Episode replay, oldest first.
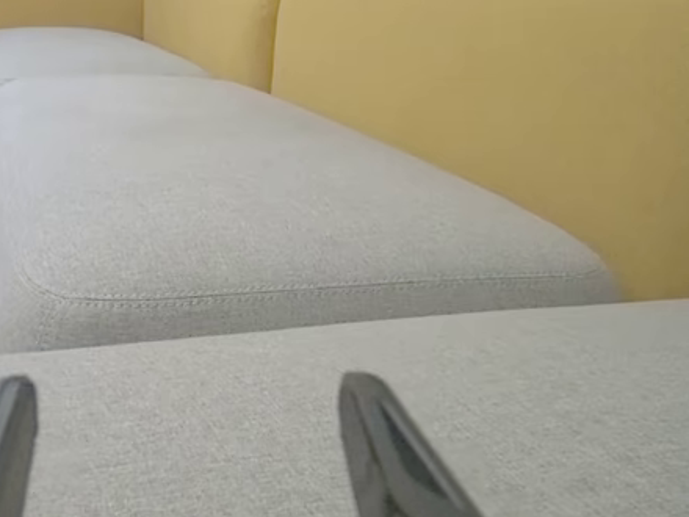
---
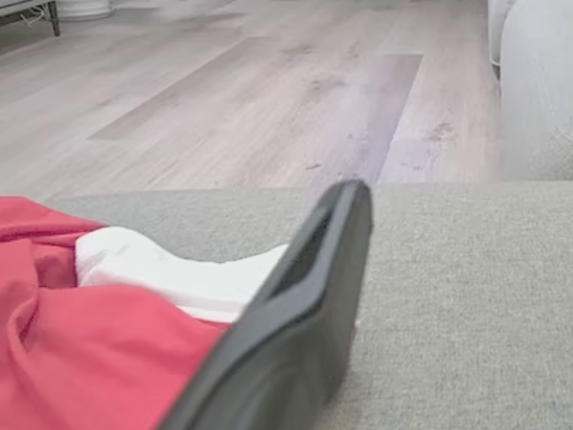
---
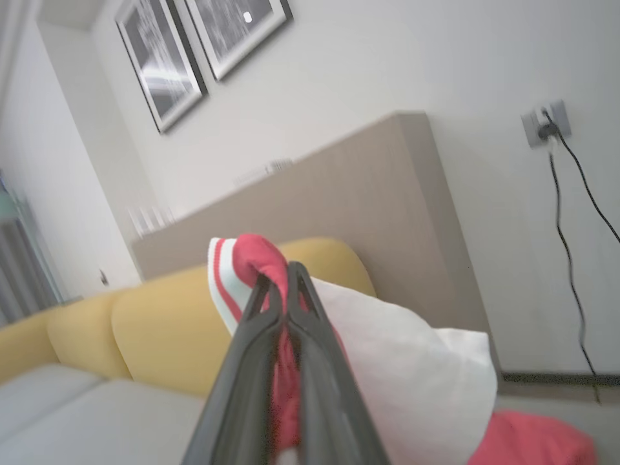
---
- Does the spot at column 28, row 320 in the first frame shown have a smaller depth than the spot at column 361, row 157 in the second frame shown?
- Yes
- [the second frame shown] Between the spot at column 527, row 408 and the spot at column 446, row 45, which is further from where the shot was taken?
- The spot at column 446, row 45
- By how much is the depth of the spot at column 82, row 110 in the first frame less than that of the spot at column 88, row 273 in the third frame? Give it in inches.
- 38.7 in
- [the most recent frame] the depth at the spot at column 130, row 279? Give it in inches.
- 67.0 in
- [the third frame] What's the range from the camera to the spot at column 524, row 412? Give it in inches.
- 18.9 in
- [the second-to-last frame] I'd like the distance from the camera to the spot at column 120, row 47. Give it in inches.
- 108.7 in
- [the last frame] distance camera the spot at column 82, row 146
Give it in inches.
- 61.5 in
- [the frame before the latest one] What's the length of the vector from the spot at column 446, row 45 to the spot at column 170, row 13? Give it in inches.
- 57.6 in
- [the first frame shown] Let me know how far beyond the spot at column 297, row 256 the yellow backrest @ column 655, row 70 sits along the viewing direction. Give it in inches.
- 6.4 in
